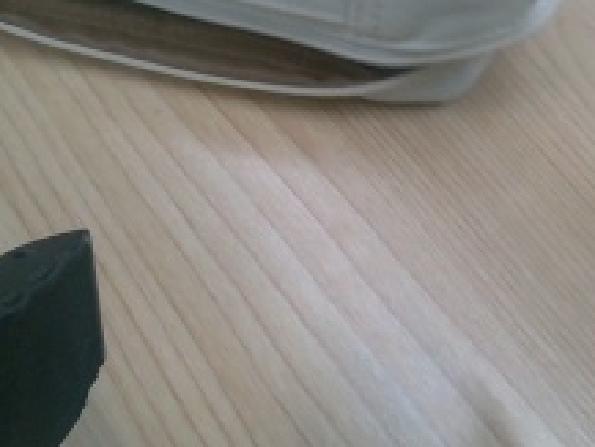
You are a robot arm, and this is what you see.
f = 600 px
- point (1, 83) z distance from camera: 18.9 cm
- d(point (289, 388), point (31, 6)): 14.4 cm
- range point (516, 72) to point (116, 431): 15.4 cm
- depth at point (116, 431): 14.1 cm
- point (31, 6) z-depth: 19.2 cm
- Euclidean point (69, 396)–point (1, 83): 14.0 cm
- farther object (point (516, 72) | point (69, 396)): Point (516, 72)
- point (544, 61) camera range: 18.8 cm
